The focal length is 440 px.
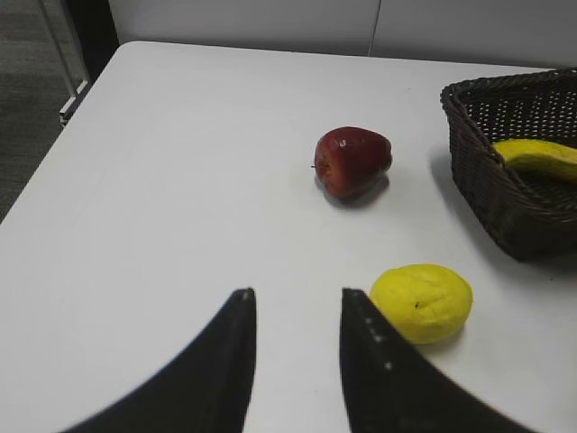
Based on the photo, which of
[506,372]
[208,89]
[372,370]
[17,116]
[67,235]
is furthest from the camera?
[17,116]

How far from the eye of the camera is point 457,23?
2.127ft

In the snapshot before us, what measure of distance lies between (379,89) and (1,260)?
0.488 metres

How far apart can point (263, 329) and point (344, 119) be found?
302mm

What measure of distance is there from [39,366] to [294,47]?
550 millimetres

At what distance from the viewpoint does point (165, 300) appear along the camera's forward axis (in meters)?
0.391

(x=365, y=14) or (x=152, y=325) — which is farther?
(x=365, y=14)

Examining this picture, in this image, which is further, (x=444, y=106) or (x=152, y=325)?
(x=444, y=106)

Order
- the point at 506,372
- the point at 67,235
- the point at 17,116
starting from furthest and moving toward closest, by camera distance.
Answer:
the point at 17,116 > the point at 67,235 > the point at 506,372

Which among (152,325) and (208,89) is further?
(208,89)

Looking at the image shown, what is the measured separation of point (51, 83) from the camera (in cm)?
185.8

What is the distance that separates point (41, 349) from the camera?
366 millimetres

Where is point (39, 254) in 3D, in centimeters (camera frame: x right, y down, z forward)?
(-23.9, 5.1, 42.9)

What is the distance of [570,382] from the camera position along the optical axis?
1.105 ft

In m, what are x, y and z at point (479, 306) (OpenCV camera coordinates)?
(0.164, 0.090, 0.384)

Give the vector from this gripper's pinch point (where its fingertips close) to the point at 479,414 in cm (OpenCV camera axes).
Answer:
(2.6, -0.4, -5.3)

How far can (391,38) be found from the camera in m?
0.673

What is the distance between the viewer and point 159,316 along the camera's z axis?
1.252ft

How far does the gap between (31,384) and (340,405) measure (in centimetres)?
24.0

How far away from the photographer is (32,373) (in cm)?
35.4

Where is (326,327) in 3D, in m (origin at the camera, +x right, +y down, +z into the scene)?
(0.032, 0.105, 0.373)

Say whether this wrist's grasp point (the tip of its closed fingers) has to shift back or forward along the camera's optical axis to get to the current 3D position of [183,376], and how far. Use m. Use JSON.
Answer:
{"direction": "back", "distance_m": 0.044}

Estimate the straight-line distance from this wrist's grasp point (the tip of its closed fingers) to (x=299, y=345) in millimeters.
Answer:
256

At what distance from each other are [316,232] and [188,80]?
0.321 metres

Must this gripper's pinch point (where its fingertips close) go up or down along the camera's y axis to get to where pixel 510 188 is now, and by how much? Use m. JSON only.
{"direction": "up", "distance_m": 0.046}

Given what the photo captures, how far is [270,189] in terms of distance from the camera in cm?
48.2

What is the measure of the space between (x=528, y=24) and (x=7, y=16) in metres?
2.473
